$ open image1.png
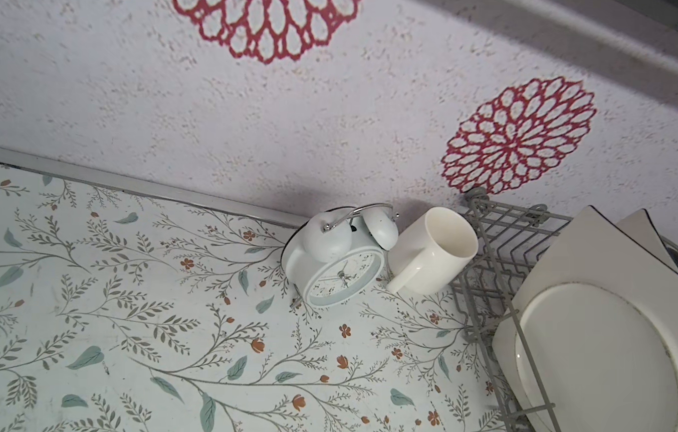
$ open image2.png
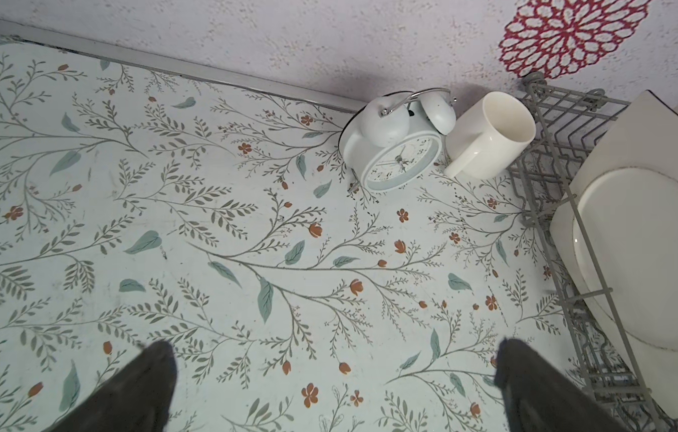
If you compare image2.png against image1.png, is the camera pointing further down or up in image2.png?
down

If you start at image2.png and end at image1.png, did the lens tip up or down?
up

